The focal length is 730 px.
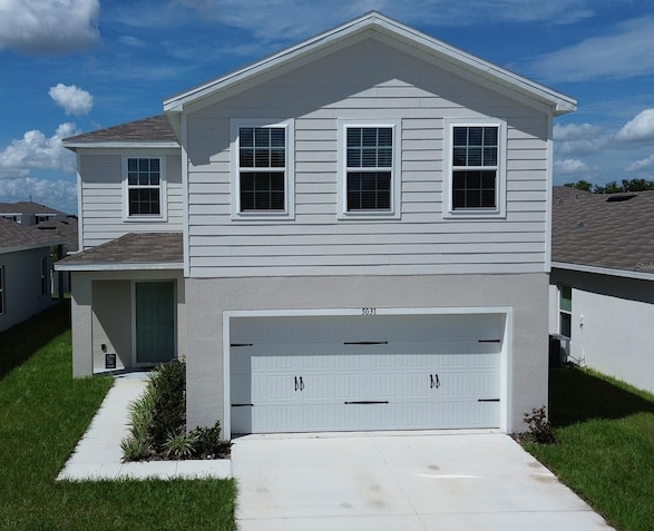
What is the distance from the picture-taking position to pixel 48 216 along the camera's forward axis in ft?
174

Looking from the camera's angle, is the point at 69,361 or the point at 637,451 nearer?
the point at 637,451

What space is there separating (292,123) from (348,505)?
18.9ft

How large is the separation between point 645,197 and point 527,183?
12291 mm

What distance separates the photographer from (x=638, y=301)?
15.3 metres

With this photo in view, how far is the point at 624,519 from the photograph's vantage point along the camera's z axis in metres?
8.35

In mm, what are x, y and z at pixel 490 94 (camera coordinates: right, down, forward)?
(2604, -2728, 11555)

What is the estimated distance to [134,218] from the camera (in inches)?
690

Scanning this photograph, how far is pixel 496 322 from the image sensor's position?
39.6ft

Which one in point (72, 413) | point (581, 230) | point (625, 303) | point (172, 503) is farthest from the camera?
point (581, 230)

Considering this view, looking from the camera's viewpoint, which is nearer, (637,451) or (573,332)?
(637,451)

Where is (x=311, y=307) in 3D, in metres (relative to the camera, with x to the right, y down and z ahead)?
(-0.25, 0.67, 11.58)

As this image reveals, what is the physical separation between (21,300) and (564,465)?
19.9 metres

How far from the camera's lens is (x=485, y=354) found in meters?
12.1

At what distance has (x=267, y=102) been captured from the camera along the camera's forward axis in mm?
11320

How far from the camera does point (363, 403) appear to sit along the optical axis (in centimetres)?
1199

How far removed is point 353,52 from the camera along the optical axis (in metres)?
11.4

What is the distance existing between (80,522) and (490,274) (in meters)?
7.06

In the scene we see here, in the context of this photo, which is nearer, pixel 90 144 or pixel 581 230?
pixel 90 144

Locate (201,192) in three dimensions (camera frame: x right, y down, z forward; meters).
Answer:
(-1.95, -1.14, 11.27)

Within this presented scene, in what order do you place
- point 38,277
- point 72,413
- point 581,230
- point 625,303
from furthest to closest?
point 38,277
point 581,230
point 625,303
point 72,413

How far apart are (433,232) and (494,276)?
1.23 meters

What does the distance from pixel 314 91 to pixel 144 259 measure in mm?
5986
